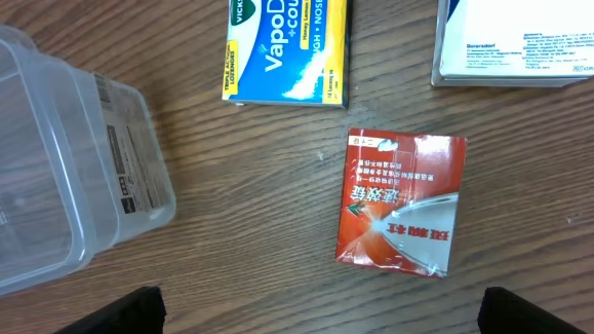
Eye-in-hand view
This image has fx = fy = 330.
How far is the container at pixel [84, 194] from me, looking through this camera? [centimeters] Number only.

17.1

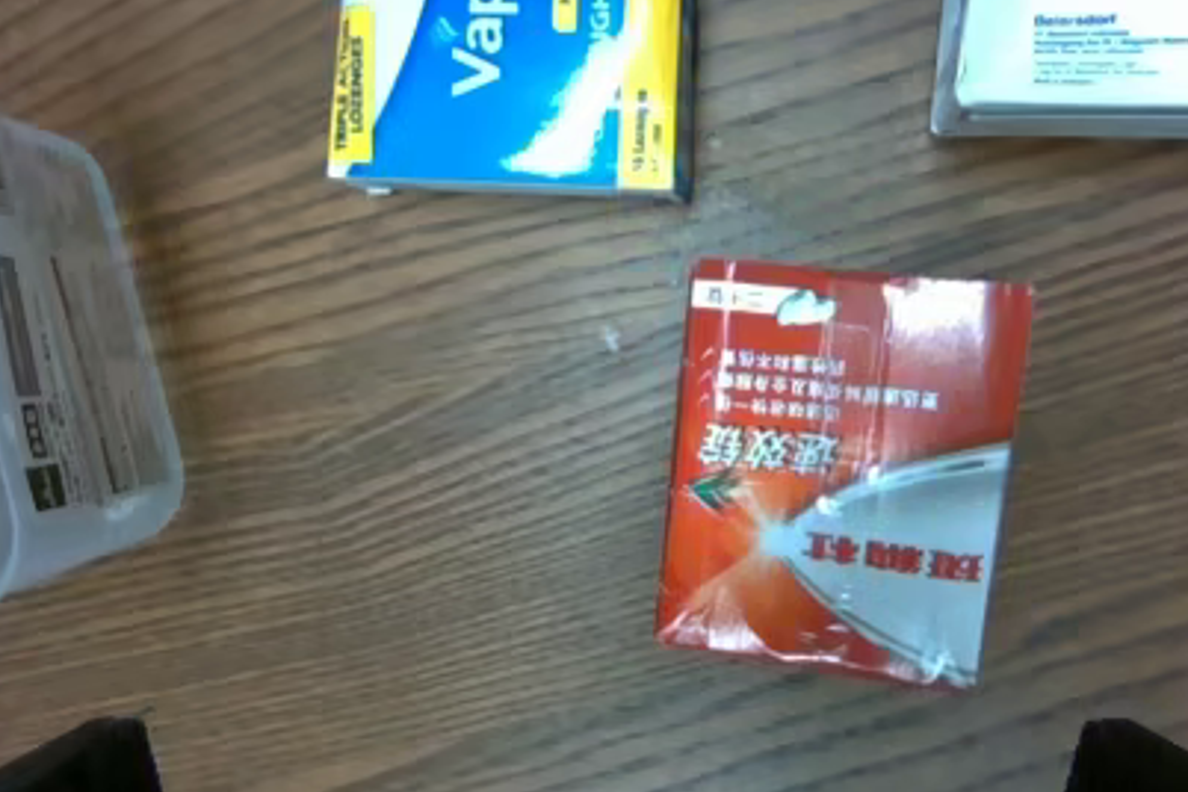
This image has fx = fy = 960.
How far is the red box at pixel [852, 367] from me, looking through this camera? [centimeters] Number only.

20.1

